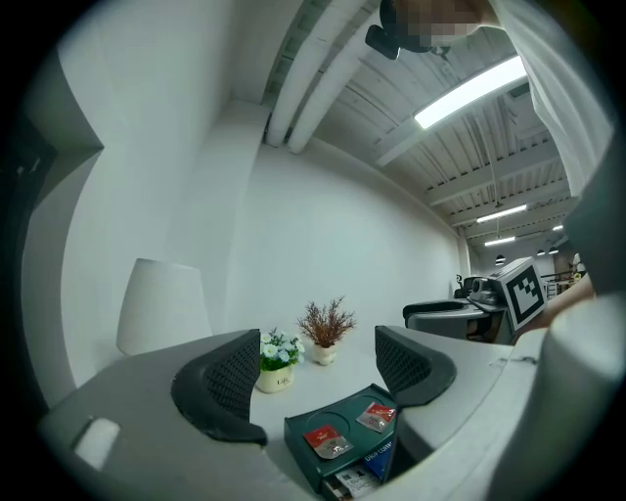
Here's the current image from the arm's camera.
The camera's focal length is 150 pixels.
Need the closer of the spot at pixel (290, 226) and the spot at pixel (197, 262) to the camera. spot at pixel (197, 262)
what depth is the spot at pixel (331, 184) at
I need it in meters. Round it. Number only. 1.4
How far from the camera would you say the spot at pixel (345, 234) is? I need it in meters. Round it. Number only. 1.4
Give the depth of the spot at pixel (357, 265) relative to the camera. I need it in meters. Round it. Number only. 1.4
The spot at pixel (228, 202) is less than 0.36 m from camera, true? No
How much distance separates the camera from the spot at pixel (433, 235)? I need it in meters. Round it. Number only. 2.5
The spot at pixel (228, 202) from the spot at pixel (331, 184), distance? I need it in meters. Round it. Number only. 1.0
